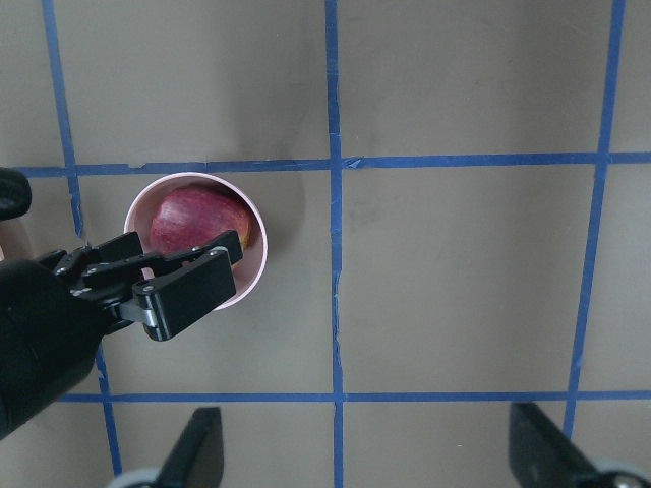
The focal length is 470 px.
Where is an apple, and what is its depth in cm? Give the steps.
Location: (195, 212)
Edge pixels: (151, 221), (250, 215)
Apparent size = sqrt((250 - 151)**2 + (221 - 215)**2) = 99 px
Actual size ~ 8.0 cm
Distance = focal length * actual size / apparent size = 470 * 8.0 / 99 = 38.0 cm
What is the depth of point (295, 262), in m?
0.45
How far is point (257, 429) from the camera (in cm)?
49.5
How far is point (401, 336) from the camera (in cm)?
46.2
